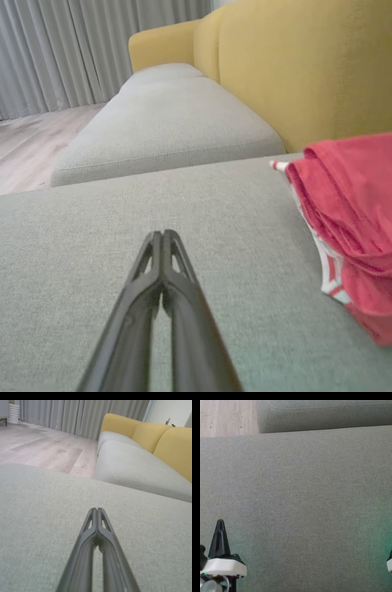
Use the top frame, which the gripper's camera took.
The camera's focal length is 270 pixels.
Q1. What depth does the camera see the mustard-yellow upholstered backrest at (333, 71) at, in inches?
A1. 20.4 inches

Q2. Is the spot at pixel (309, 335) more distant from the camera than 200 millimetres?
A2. nope

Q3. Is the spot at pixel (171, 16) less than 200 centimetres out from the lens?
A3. nope

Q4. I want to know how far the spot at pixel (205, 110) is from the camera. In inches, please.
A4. 29.3 inches

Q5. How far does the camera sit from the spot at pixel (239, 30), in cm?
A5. 104.5 centimetres

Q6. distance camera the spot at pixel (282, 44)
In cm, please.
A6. 67.9 centimetres

